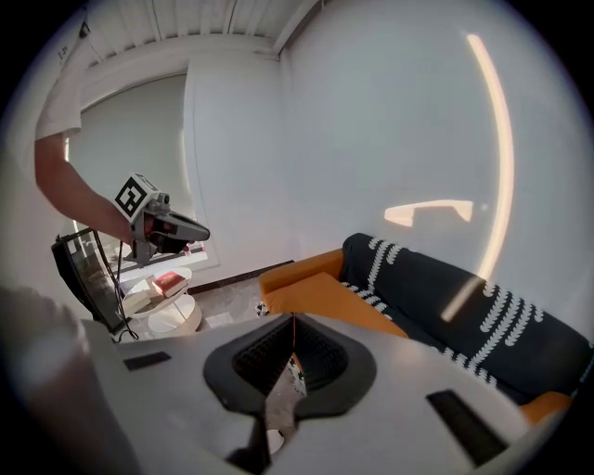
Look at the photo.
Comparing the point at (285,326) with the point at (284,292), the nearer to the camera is the point at (285,326).
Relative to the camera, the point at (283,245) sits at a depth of 1.61 meters.
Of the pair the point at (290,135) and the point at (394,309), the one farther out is the point at (290,135).
